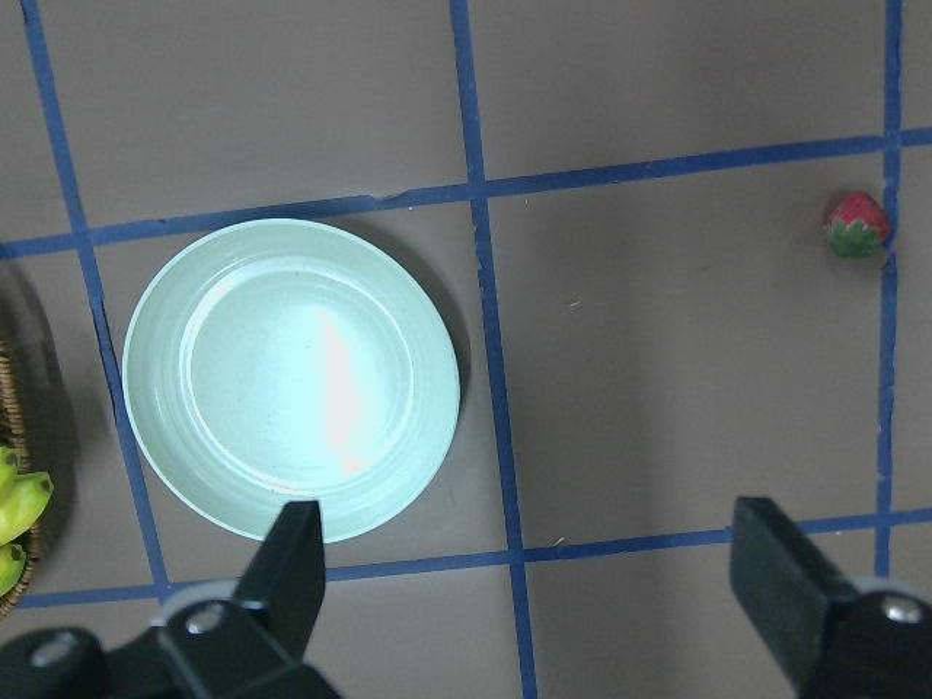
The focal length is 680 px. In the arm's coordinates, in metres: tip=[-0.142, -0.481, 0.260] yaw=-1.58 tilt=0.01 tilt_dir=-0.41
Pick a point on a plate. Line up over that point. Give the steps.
Plate: at (289, 360)
Spot straight below the gripper: (504, 326)
Offset right in the picture ~ -0.132 m
Offset up in the picture ~ -0.018 m
Picture right, in the arm's axes = (cos(yaw), sin(yaw)) = (cos(-1.58), sin(-1.58)) = (-0.009, -1.000)
Picture up, in the arm's axes = (-sin(yaw), cos(yaw)) = (1.000, -0.009)
Move = offset right * picture right + offset up * picture up = -0.132 * (-0.009, -1.000) + (-0.018) * (1.000, -0.009) = (-0.017, 0.132) m
New position = tip + move = (-0.142, -0.481) + (-0.017, 0.132) = (-0.159, -0.349) m
Length of the move = sqrt((-0.017)**2 + 0.132**2) = 0.133 m
Already lined up (within 0.02 m)? 0.133 >= 0.02, so no
